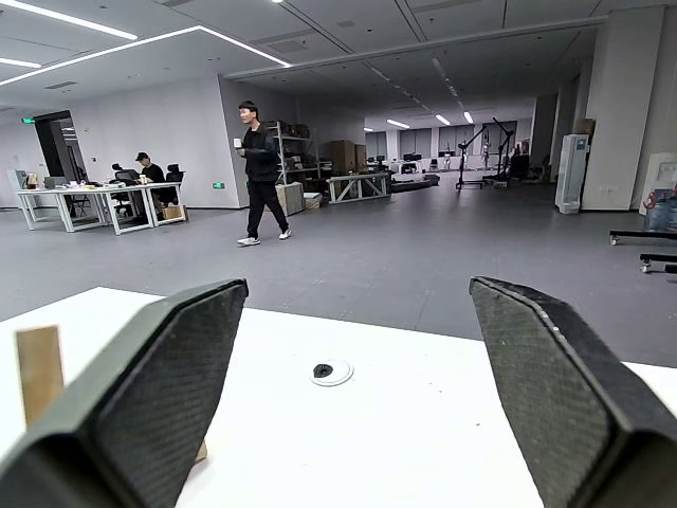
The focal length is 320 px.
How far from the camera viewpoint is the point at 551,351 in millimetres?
63

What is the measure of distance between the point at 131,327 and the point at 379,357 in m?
0.42

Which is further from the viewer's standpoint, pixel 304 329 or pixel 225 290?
pixel 304 329

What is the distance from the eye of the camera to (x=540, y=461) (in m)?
0.07

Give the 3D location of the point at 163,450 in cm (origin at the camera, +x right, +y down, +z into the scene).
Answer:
(-3.7, 3.6, 6.3)

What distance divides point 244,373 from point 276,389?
0.206 feet

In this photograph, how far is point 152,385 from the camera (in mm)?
61

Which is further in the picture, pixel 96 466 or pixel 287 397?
pixel 287 397

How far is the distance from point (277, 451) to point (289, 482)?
0.04 meters

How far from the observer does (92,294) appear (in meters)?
0.76

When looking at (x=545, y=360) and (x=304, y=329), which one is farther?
(x=304, y=329)

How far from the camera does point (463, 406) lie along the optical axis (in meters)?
0.36

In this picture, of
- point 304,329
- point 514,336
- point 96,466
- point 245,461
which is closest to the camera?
point 96,466

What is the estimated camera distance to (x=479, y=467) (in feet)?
0.96

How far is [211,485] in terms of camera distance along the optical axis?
0.952ft

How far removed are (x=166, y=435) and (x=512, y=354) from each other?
0.08m

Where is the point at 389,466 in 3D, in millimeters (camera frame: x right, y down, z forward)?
(37, 182, 298)

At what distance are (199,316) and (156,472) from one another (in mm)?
31

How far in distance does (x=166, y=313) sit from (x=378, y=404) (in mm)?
344

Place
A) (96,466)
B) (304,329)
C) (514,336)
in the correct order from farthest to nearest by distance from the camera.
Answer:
1. (304,329)
2. (514,336)
3. (96,466)

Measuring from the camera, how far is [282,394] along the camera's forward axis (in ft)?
1.30

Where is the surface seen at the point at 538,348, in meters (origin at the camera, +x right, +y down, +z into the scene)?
(0.039, 0.017, 0.067)

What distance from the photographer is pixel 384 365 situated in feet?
1.44
